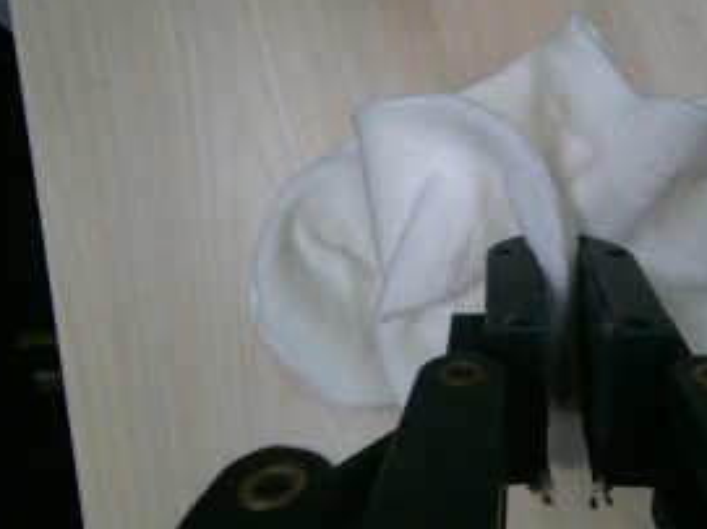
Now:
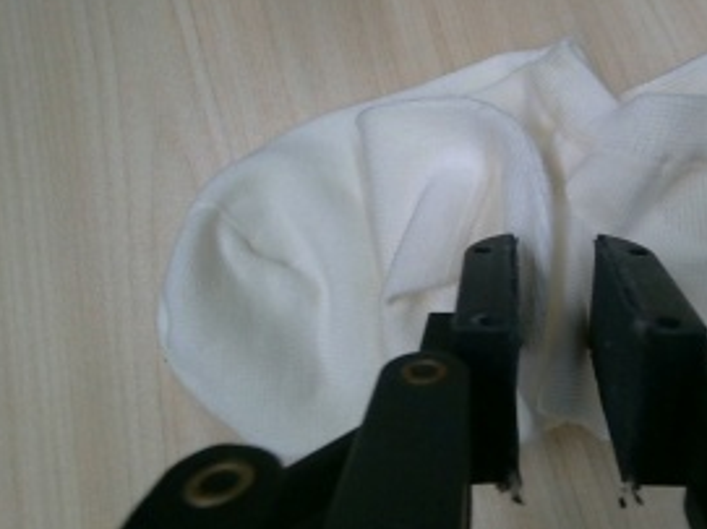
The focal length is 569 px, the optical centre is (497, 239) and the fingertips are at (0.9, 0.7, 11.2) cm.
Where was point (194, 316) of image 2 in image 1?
[277, 295]
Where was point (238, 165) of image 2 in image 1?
[311, 171]
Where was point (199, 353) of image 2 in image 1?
[282, 324]
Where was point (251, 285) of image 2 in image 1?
[320, 270]
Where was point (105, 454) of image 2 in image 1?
[200, 390]
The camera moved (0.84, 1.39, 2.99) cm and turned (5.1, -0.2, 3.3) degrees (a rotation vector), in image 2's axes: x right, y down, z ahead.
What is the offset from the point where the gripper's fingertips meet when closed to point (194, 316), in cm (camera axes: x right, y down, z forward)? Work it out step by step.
Match in image 1: (277, 295)
Lens distortion: small
Corrected for the turn = (277, 295) rotated by (-5.1, 0.2, -3.3) degrees = (281, 359)
Disparity in x = 281 - 194 = 87 px
Pixels from centre = 281 - 497 = -216 px
Depth = (focal length · move right - pixels from centre · move ahead) / disparity = (569 · 0.84 - (-216) · 2.99) / 87 = (477.96 - (-645.84)) / 87 = 1123.8 / 87 = 12.9 cm
Right of the camera = (x - centre x) · depth / focal length = (194 - 497) · 12.9 / 569 = -6.9 cm
Down from the camera = (y - centre y) · depth / focal length = (316 - 239) · 12.9 / 569 = 1.7 cm
From the fingertips = (right, down, depth) - fingertips = (-6.9, 1.7, 12.9) - (0.9, 0.7, 11.2) = (-7.8, 1.0, 1.7) cm
Between the fingers? no
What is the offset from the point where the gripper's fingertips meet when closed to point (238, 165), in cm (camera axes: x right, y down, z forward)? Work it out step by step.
Match in image 1: (311, 171)
Lens distortion: small
Corrected for the turn = (311, 171) rotated by (-5.1, 0.2, -3.3) degrees = (312, 233)
Disparity in x = 312 - 238 = 74 px
Pixels from centre = 312 - 497 = -185 px
Depth = (focal length · move right - pixels from centre · move ahead) / disparity = (569 · 0.84 - (-185) · 2.99) / 74 = (477.96 - (-553.15)) / 74 = 1031.11 / 74 = 13.9 cm
Right of the camera = (x - centre x) · depth / focal length = (238 - 497) · 13.9 / 569 = -6.3 cm
Down from the camera = (y - centre y) · depth / focal length = (165 - 239) · 13.9 / 569 = -1.8 cm
From the fingertips = (right, down, depth) - fingertips = (-6.3, -1.8, 13.9) - (0.9, 0.7, 11.2) = (-7.2, -2.5, 2.7) cm
Between the fingers? no
